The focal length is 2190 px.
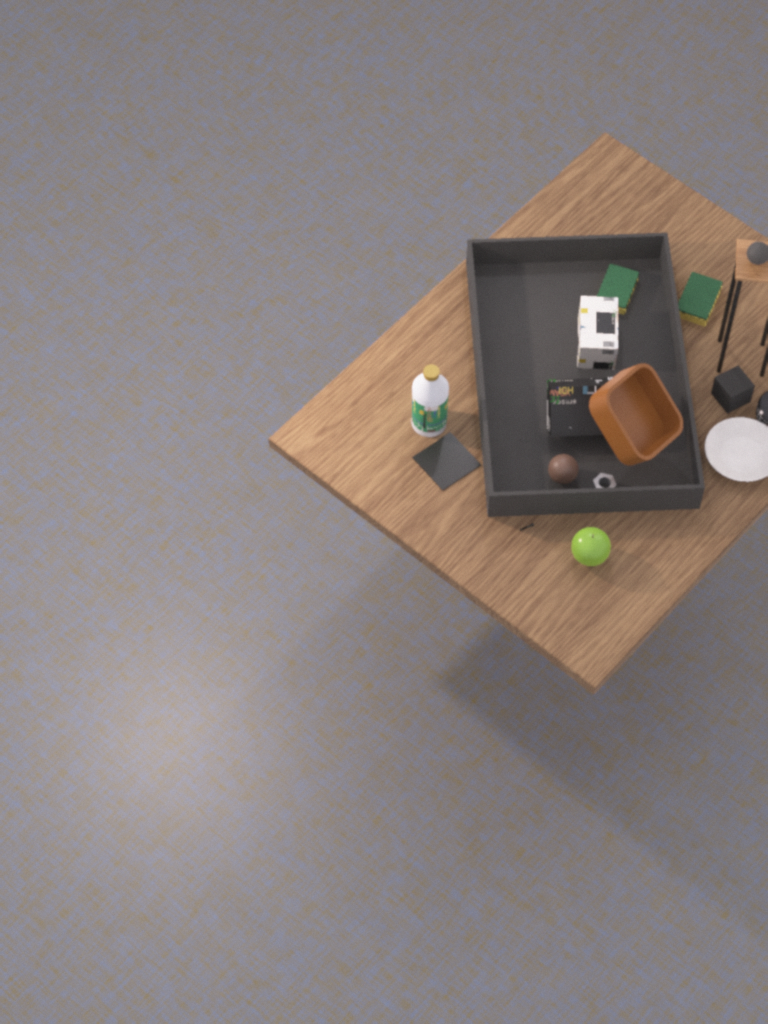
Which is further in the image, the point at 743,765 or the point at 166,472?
the point at 166,472

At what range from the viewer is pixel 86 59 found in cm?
555.5

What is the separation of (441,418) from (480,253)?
0.414m

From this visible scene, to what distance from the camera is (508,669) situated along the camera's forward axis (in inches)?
183.50

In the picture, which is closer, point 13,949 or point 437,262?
point 13,949

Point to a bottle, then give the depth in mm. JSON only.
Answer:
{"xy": [430, 402], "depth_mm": 4094}

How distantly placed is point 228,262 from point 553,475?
4.639 feet

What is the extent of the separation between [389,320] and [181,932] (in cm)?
156.2

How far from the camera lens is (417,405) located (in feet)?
13.522

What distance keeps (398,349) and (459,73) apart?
147.7 centimetres

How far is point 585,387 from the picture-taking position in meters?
4.119

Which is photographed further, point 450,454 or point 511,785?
point 511,785

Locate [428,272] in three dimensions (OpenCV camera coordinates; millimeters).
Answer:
(106, -570, 5210)

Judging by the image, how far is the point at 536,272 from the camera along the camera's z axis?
4.398m

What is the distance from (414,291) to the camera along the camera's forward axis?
518.0cm

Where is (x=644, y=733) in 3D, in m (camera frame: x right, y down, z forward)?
(0.546, 0.464, 4.585)

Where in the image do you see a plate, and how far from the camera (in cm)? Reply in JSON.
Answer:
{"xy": [739, 449], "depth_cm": 417.9}

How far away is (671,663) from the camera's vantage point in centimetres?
467.1

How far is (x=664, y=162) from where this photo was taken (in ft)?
17.685
